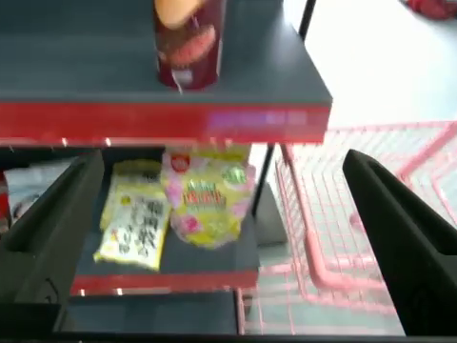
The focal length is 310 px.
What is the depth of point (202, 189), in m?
0.573
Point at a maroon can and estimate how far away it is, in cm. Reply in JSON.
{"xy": [189, 19], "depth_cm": 25.5}
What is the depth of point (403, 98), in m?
2.016
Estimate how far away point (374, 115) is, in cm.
189.0
